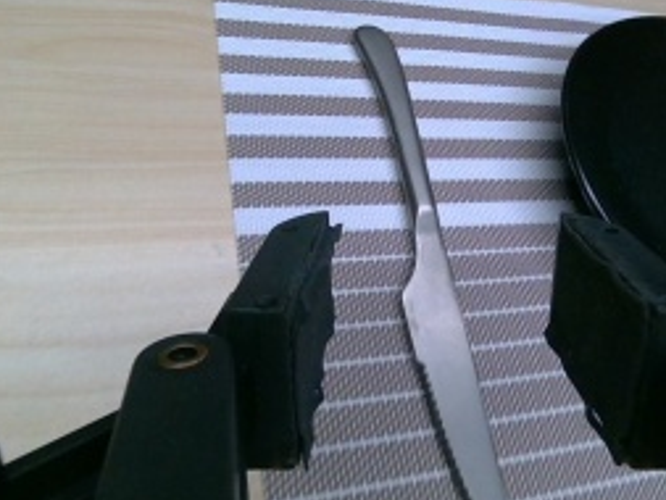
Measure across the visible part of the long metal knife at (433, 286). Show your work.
Physical size ≈ 2.0 cm
Edge pixels: (403, 294), (454, 282)
Size in pixels = √((454 - 403)² + (294 - 282)²) = 52 px
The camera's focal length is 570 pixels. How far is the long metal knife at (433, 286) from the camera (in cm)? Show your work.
Depth = focal length · physical size / size in pixels = 570 · 2.0 / 52 = 21.9 cm
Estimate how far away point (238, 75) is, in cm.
24.0
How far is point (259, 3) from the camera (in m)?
0.267
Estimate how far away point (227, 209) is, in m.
0.206
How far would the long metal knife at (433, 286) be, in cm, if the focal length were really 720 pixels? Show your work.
Depth = focal length · physical size / size in pixels = 720 · 2.0 / 52 = 27.7 cm
